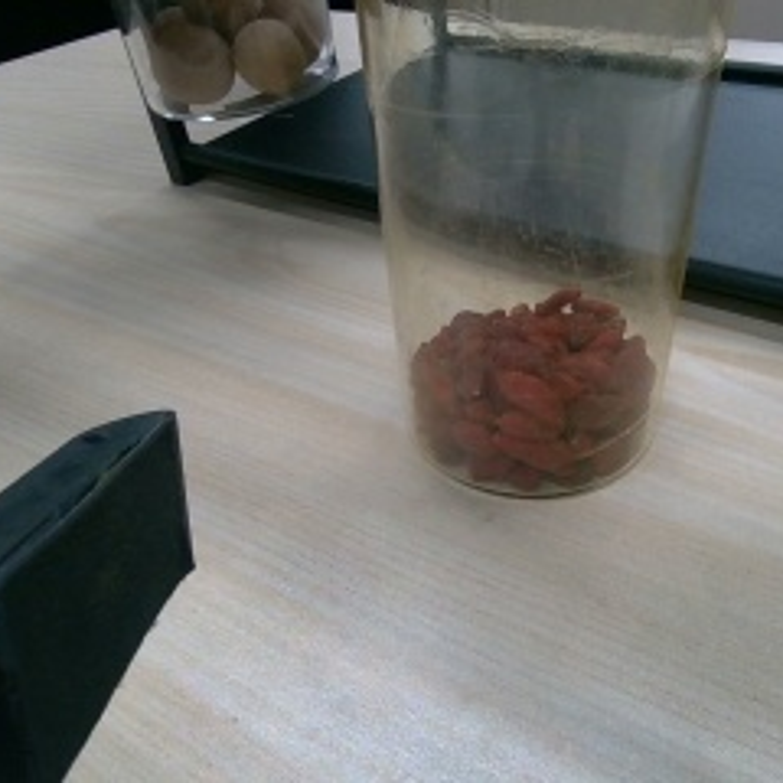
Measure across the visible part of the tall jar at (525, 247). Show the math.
Real size: about 6.0 cm
Opposite edges: (386, 247), (686, 247)
Size in pixels = 686 - 386 = 300 px
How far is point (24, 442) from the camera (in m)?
0.192
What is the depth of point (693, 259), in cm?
21.4
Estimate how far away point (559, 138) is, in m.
0.118
